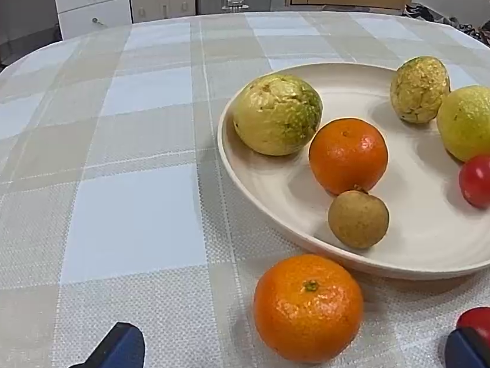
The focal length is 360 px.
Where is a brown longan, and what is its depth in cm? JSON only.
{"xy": [358, 218], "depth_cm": 15.6}
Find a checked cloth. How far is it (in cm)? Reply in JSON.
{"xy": [67, 205], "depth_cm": 17.9}
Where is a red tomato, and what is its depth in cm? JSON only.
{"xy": [482, 179], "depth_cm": 18.5}
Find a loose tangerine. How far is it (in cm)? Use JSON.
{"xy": [307, 307], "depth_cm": 11.7}
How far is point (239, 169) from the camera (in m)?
0.189
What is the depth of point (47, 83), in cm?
28.0
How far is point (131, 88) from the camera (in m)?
0.271
